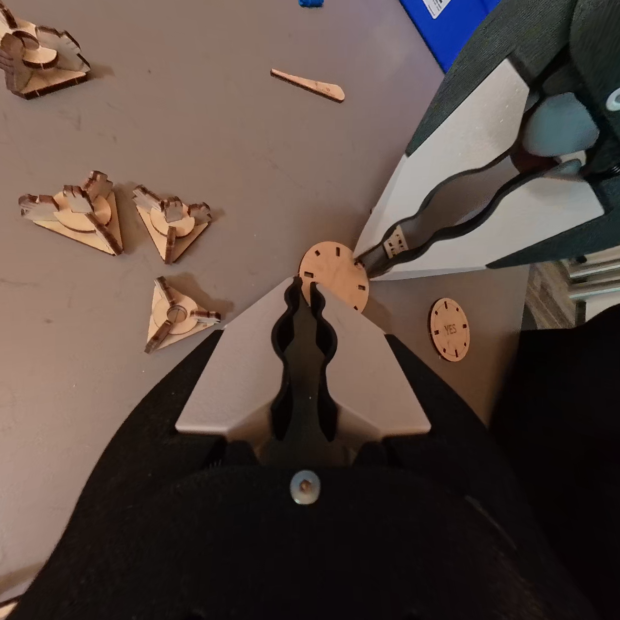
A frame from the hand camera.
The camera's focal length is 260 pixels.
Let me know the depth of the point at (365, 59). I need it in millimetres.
Roughly 222 millimetres
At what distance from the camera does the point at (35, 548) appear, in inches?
Roughly 3.4 inches
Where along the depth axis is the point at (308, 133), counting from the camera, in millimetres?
Roughly 177 millimetres
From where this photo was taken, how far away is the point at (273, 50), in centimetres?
Roughly 17.3 centimetres
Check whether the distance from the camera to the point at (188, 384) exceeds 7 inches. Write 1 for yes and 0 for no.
0
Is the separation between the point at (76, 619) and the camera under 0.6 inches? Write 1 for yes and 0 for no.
0
